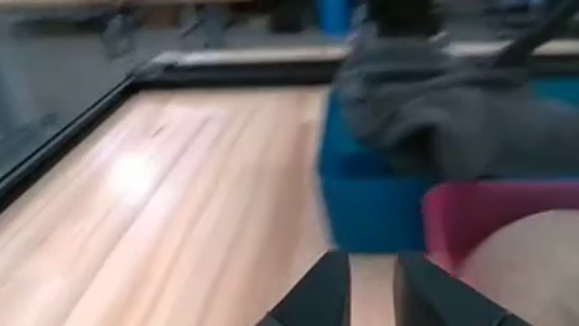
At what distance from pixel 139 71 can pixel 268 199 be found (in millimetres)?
406

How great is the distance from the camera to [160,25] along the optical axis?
2283mm

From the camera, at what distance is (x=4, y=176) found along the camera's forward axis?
51.8cm

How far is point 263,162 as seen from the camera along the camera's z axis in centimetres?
52.8

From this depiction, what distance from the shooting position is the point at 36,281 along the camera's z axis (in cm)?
38.8

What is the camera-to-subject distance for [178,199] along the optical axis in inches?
18.85

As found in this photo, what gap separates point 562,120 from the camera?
1.210 feet

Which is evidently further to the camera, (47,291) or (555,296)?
(47,291)

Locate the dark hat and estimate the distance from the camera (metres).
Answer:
(465, 125), 0.330 metres

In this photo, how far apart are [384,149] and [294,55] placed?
474 mm

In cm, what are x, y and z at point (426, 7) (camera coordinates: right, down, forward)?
(17.2, -19.4, 65.1)

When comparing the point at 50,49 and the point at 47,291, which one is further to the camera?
the point at 50,49

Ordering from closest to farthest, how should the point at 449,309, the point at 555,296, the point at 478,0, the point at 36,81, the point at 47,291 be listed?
1. the point at 449,309
2. the point at 555,296
3. the point at 47,291
4. the point at 36,81
5. the point at 478,0

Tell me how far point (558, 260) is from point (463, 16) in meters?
3.568

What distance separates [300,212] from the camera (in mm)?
442

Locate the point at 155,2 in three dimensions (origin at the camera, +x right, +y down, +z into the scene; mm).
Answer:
(-483, -582, 1962)

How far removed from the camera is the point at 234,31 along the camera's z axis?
2.306 m

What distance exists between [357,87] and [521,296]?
20.4 cm
